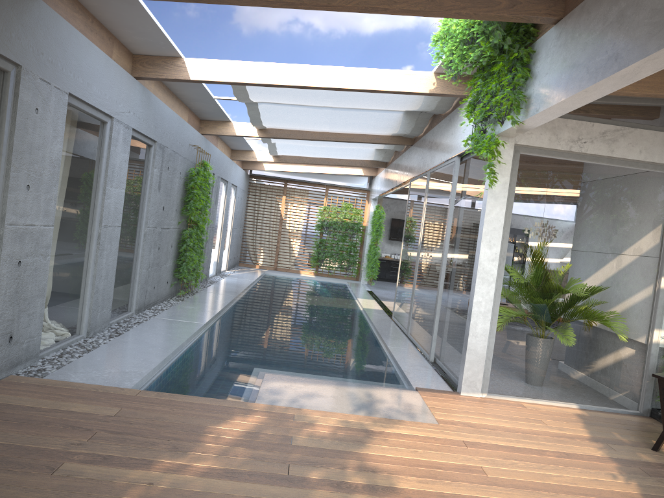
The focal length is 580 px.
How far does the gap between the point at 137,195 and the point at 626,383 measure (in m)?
6.37

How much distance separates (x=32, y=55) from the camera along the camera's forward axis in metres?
4.50

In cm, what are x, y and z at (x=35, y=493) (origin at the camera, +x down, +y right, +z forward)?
(125, -151, 293)

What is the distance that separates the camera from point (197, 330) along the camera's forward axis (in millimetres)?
7660

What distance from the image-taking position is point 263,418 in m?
4.50

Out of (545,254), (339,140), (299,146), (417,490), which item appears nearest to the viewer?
(417,490)

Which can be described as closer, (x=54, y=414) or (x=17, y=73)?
(x=54, y=414)

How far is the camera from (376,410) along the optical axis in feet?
16.7

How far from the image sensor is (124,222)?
291 inches

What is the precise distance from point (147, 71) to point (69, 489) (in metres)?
5.37

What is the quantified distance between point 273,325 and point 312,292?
5.41 meters

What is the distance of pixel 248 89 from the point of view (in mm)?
7994

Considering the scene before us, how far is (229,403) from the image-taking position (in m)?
4.77

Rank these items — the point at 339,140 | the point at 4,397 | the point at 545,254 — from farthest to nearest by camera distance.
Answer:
the point at 339,140 > the point at 545,254 > the point at 4,397

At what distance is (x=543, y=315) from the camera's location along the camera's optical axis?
19.8ft

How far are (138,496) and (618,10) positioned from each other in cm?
402

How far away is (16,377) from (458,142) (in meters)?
5.62

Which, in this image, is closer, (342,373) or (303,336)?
(342,373)

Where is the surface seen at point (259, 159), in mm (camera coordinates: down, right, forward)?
(-2417, -1945, 15473)

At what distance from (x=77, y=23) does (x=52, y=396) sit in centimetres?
343

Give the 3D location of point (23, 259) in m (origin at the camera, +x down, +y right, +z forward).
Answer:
(0.09, -2.56, 4.77)

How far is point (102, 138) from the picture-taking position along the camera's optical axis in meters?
6.32

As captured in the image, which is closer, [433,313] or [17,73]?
[17,73]
